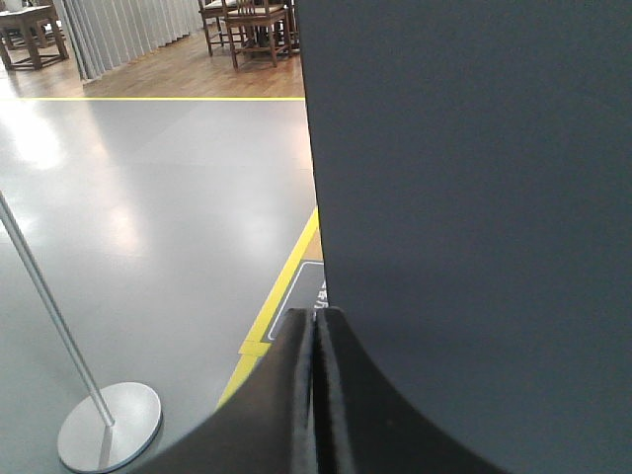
Given the spot at pixel (x=447, y=232) and the spot at pixel (x=586, y=147), return the one closer to the camera. spot at pixel (x=586, y=147)
Given the spot at pixel (x=46, y=443) and the grey-blue door @ (x=474, y=197), return the one closer to the camera. grey-blue door @ (x=474, y=197)
Given the spot at pixel (x=107, y=425) and the spot at pixel (x=207, y=201), return the one closer to the camera. spot at pixel (x=107, y=425)
Given the spot at pixel (x=258, y=400) and the spot at pixel (x=607, y=433), return the one closer to the camera. spot at pixel (x=258, y=400)
